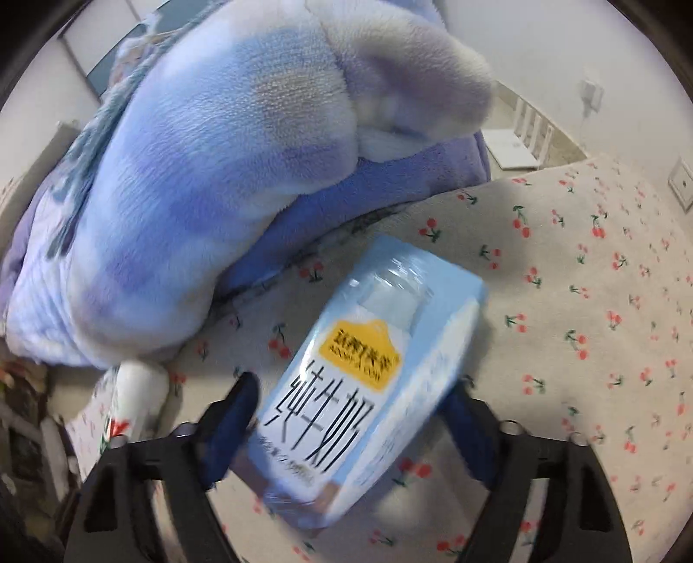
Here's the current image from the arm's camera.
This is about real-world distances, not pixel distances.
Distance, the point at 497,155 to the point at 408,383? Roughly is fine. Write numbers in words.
One hundred two centimetres

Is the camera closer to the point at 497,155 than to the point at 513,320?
Nope

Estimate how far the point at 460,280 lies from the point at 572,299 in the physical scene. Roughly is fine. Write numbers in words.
Nine centimetres

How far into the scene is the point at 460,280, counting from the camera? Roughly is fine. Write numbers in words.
Nine centimetres

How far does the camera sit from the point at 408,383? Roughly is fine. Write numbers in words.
Nine centimetres

